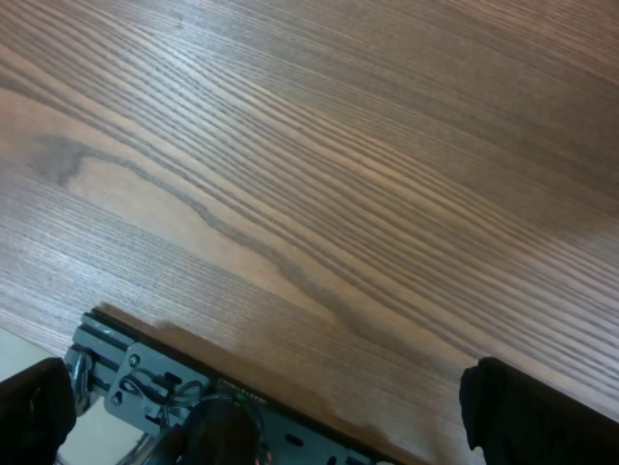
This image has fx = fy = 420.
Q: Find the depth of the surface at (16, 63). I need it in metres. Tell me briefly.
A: The surface at (16, 63) lies at roughly 0.341 m from the camera.
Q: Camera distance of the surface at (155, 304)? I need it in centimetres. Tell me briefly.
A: Looking through the camera, the surface at (155, 304) is about 35.4 cm away.
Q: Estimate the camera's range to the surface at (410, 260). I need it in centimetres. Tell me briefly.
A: Measured from the camera, the surface at (410, 260) is 35.1 cm away.
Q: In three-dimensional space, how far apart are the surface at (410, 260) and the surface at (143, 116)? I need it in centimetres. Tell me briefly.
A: As the crow flies, the surface at (410, 260) to the surface at (143, 116) is 25.3 cm.
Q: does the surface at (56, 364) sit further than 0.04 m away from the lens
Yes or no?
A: yes
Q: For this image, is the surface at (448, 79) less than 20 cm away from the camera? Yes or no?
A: no
